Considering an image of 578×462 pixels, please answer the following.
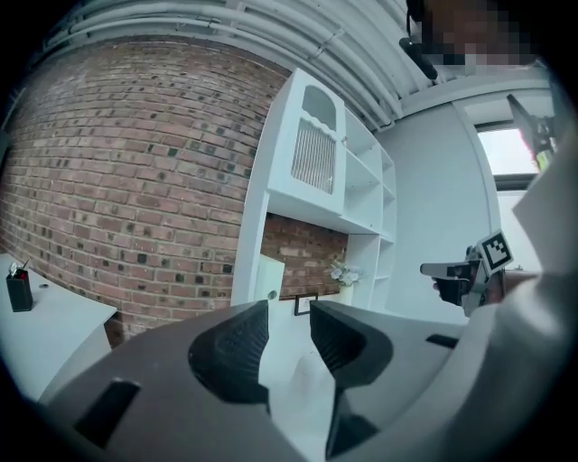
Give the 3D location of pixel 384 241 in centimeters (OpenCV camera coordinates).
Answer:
(73.9, 7.9, 94.1)

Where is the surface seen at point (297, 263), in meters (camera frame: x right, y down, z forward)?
(0.049, 0.198, 0.811)

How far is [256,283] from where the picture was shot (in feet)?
1.13

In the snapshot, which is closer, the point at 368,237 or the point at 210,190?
the point at 210,190

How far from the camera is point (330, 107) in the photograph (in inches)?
19.49

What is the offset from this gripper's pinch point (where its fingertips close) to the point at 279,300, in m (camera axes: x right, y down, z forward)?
(-0.060, 0.313, 0.559)

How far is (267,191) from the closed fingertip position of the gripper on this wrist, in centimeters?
30.8

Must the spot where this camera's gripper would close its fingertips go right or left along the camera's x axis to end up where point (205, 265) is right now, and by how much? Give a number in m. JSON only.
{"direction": "left", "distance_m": 0.391}

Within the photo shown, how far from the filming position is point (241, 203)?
636 millimetres

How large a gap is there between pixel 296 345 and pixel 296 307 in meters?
0.28

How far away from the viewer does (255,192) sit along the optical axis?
454 millimetres

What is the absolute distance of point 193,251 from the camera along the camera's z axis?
1.736 feet

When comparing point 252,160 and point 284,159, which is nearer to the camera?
point 284,159

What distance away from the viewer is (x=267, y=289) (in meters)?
0.34

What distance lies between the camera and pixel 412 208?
0.93 meters

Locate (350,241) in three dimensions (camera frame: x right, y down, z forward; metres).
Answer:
(0.429, 0.071, 0.907)

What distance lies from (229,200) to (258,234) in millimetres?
357

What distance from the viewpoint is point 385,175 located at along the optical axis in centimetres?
99.3

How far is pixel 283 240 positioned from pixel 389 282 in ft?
2.96

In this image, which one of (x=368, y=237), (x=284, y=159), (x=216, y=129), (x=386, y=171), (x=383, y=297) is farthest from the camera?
(x=386, y=171)

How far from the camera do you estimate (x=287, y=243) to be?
77.3cm

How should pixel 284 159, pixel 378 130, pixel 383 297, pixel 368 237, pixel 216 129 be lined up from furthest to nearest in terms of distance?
pixel 378 130, pixel 383 297, pixel 368 237, pixel 216 129, pixel 284 159

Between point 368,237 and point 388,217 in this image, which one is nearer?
point 368,237

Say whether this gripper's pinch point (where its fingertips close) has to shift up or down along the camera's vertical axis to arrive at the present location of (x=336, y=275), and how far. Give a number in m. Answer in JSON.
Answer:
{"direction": "down", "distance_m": 0.203}

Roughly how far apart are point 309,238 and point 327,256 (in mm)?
216

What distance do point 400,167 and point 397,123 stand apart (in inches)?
27.94

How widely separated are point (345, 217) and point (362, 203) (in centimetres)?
42.2
